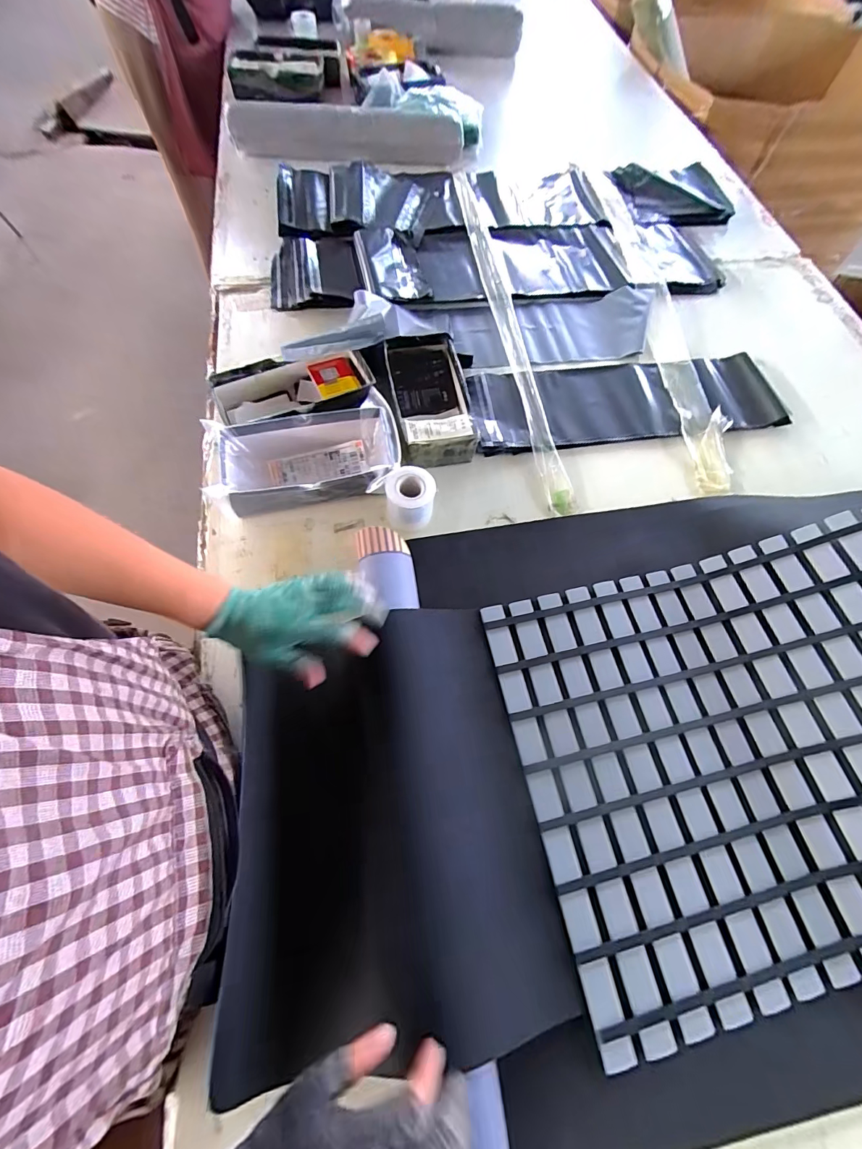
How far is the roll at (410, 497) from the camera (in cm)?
58.4
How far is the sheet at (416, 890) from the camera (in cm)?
45.4
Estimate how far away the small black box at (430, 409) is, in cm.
67.1
